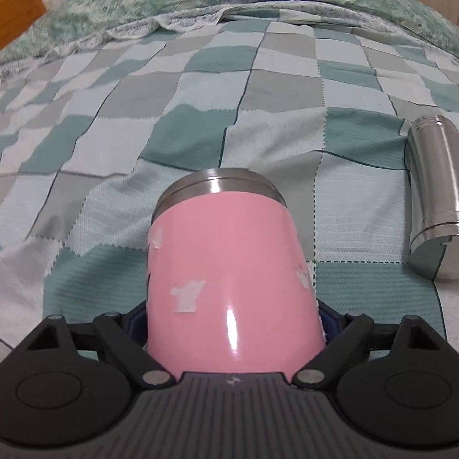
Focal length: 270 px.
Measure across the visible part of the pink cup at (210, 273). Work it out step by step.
True size ≈ 6.8 cm
Opposite edges: (148, 272), (309, 275)
Size in pixels = √((309 - 148)² + (275 - 272)²) = 161 px
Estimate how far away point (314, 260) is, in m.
0.176
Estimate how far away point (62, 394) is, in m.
0.045
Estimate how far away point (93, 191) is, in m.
0.197
